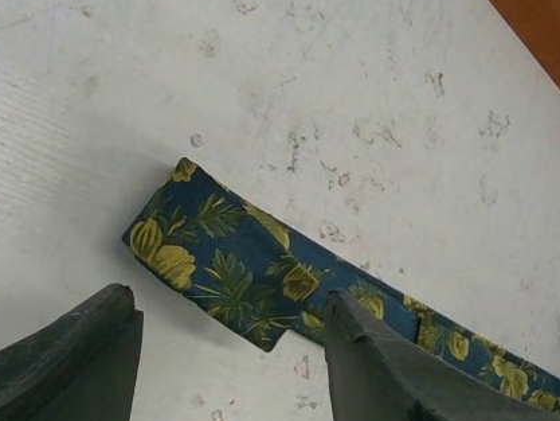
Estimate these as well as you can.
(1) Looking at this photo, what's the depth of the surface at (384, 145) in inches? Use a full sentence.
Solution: The surface at (384, 145) sits 14.5 in from the camera.
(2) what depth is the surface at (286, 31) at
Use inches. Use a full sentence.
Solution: The z-distance from the camera to the surface at (286, 31) is 12.7 in.
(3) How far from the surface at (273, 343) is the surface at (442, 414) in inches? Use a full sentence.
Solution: The distance separating the surface at (442, 414) and the surface at (273, 343) is roughly 7.5 in.
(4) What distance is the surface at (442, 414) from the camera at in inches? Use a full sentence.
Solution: The surface at (442, 414) has a depth from the camera of 2.7 in.
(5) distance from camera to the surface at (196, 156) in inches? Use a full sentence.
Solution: Relative to the camera, the surface at (196, 156) sits at a depth of 11.5 in.
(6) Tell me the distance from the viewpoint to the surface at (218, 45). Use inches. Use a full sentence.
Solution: The range from the camera to the surface at (218, 45) is 11.7 in.
